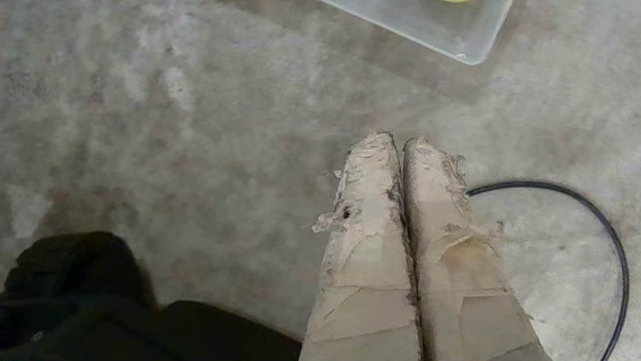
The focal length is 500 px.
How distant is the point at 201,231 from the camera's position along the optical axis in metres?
0.531

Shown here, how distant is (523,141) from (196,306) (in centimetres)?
37.5

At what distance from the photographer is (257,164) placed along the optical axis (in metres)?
0.501

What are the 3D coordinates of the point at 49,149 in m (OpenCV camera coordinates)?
(-0.277, -0.032, 0.529)

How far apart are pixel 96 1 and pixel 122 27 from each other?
1.24 inches

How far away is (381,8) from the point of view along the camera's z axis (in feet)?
1.446

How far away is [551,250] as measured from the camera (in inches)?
18.92

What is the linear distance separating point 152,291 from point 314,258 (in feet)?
0.610

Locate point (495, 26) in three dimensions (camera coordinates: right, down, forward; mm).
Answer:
(143, -126, 398)

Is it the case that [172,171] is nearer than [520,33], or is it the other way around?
[520,33]

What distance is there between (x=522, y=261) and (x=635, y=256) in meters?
0.111

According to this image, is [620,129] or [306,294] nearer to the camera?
[620,129]

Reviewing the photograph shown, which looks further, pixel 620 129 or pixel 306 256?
pixel 306 256

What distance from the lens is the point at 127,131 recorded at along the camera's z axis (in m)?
0.510

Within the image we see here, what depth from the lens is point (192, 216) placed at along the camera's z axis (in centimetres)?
52.7

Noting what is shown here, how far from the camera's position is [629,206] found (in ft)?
1.500

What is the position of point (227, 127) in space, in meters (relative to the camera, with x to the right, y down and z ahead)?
(-0.090, -0.051, 0.494)

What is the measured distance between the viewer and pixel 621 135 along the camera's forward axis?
0.440m

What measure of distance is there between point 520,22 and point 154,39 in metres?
0.336

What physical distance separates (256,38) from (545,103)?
0.895 ft

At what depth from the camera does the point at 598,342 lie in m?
0.502
